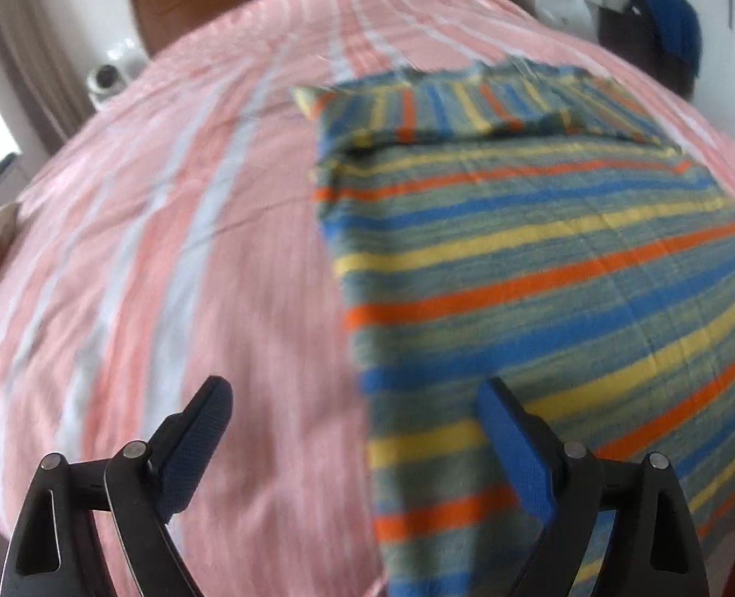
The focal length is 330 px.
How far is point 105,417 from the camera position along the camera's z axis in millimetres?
130

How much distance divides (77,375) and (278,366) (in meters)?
0.146

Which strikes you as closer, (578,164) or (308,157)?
(578,164)

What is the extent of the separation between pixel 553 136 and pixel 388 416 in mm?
237

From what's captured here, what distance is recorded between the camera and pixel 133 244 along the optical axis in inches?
8.13

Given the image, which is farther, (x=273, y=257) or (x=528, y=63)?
(x=528, y=63)

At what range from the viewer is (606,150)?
194mm

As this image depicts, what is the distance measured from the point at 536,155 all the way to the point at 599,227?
2.98 inches

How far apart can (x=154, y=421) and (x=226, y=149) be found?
0.792 feet

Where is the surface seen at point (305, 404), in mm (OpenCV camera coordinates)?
(-25, 43, 128)

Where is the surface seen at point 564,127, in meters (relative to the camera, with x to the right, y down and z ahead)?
(0.165, -0.138, 0.211)

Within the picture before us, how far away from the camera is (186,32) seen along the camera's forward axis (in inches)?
44.12

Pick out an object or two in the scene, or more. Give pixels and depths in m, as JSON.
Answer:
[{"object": "pink-and-white striped bedspread", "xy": [166, 256], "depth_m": 0.191}, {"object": "striped knit sweater", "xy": [545, 278], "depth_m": 0.137}]

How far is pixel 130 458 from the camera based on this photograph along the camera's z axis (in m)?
0.059

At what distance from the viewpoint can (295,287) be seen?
16.1 centimetres

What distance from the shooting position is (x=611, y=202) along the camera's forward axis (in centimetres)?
15.7

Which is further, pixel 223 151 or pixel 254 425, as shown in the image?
pixel 223 151

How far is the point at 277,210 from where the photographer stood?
7.78 inches
